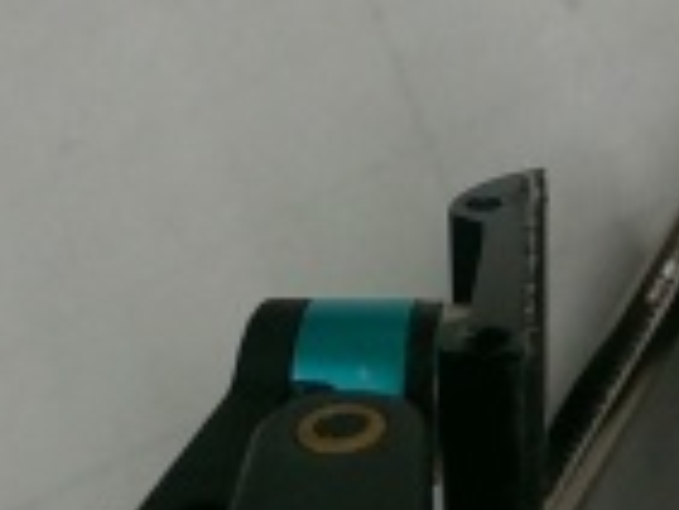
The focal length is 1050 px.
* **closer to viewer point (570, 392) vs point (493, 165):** point (570, 392)
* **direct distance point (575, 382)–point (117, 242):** 6.6 centimeters
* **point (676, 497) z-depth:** 10.5 centimeters
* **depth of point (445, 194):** 12.5 centimeters
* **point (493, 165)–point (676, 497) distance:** 4.4 centimeters
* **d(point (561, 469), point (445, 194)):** 3.7 centimeters
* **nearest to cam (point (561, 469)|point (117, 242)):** point (561, 469)
